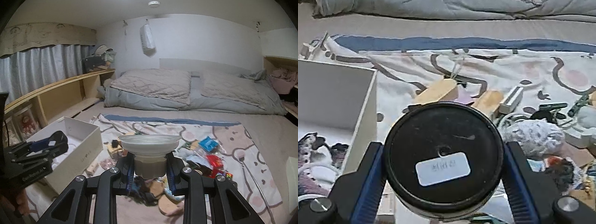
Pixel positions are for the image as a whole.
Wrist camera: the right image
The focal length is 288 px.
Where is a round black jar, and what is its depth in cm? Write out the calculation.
Position in the image: (443, 159)
Opposite edges: (383, 150), (501, 170)
Size in the image = √((501 - 383)² + (170 - 150)²) = 120 px
True size ≈ 4.5 cm
Distance from the camera = focal length × true size / size in the image = 288 × 4.5 / 120 = 10.8 cm
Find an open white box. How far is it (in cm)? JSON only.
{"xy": [304, 84], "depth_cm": 38.6}
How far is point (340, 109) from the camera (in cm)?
40.3
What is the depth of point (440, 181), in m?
0.099
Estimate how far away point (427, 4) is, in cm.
83.3
